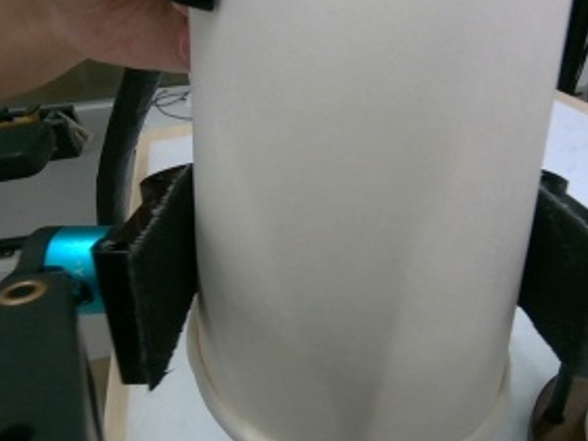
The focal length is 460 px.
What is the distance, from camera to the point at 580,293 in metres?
0.079

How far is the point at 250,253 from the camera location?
0.078m

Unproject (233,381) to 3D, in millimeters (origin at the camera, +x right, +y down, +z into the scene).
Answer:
(-12, 32, 90)

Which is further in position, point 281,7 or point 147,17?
point 147,17

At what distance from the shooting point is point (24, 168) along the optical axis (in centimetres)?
36.9

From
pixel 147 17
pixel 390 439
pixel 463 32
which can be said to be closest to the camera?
pixel 463 32

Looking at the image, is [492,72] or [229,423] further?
[229,423]

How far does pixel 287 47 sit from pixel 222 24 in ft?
0.043

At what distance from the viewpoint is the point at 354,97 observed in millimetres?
62

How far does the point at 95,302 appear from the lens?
0.082 m

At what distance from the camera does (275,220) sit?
73 mm

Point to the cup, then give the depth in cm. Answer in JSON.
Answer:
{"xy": [360, 210], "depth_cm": 6.9}

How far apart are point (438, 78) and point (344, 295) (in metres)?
0.036

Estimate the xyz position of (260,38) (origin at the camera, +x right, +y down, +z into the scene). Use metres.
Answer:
(-0.005, -0.026, 0.065)

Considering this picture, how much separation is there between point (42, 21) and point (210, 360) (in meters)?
0.192

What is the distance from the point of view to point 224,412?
0.095m

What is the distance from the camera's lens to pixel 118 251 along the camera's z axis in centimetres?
7.4
